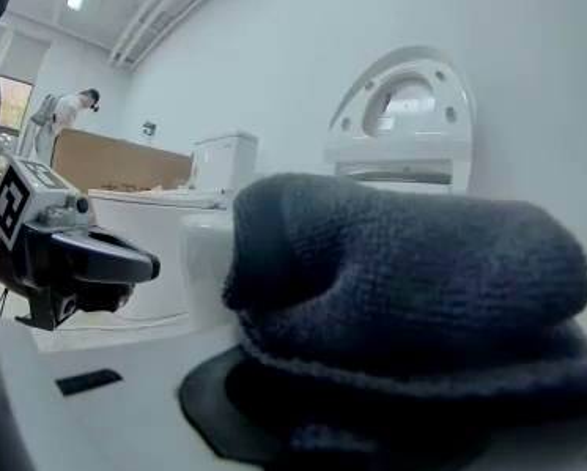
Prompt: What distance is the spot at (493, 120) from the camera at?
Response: Its depth is about 49.0 cm.

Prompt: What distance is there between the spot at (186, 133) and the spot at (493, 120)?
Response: Around 184.6 cm, point to point.

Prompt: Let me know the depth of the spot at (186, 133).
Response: I'd estimate 163.5 cm.

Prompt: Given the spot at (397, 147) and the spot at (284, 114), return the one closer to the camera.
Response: The spot at (397, 147) is closest.

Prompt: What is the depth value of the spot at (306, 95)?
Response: Depth: 93.8 cm.

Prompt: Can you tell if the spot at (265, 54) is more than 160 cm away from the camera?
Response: no

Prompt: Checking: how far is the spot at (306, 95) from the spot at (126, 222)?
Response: Roughly 84.3 cm.

